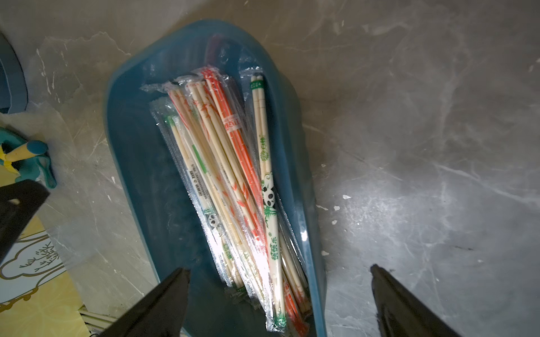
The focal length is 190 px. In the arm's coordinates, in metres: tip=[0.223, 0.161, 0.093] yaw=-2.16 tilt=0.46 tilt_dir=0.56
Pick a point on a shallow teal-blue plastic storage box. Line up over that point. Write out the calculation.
Shallow teal-blue plastic storage box: at (141, 158)
Where the gripper would land: (314, 202)
Gap right in the picture ≈ -0.150 m
Gap up in the picture ≈ 0.036 m
Picture right, in the arm's axes = (cos(yaw), sin(yaw)) = (cos(-2.16), sin(-2.16)) = (-0.556, -0.831)
Picture up, in the arm's axes = (-sin(yaw), cos(yaw)) = (0.831, -0.556)
Move = gap right × picture right + gap up × picture up = -0.150 × (-0.556, -0.831) + 0.036 × (0.831, -0.556) = (0.113, 0.105) m
Target = tip + move = (0.223, 0.161) + (0.113, 0.105) = (0.336, 0.266) m
Distance to move = √(0.113² + 0.105²) = 0.154 m
Lined up before the move (within 0.02 m)? 0.154 ≥ 0.02, so no
